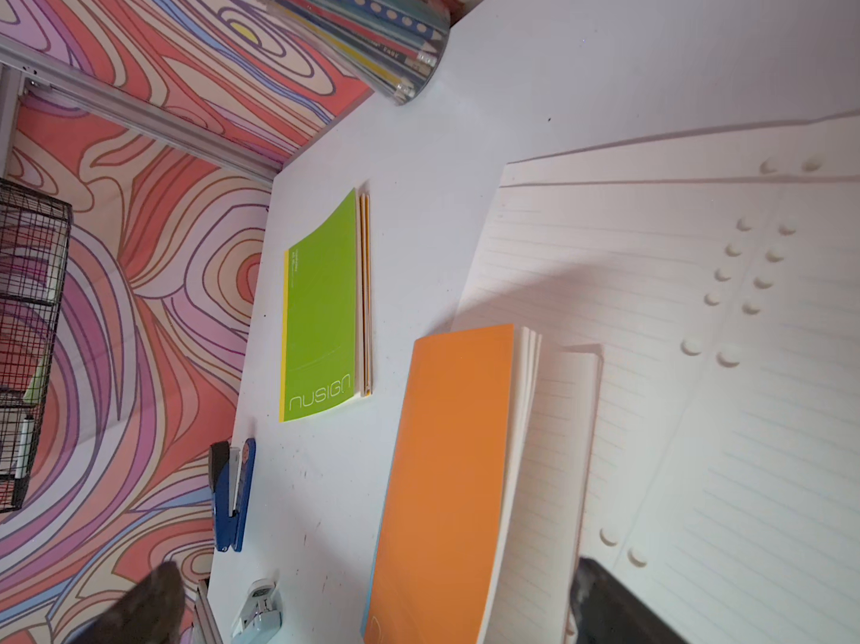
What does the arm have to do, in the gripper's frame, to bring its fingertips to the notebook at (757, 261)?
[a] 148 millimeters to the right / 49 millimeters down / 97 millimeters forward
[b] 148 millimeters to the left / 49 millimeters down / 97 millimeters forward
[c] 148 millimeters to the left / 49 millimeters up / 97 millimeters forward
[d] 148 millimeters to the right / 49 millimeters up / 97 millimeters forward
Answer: d
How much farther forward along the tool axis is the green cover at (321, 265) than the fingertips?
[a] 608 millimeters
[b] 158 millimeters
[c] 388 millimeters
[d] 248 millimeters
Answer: c
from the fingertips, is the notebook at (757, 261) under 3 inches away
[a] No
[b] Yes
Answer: a
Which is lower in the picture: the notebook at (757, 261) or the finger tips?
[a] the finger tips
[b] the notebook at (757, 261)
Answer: a
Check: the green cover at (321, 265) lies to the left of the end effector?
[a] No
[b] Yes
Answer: b
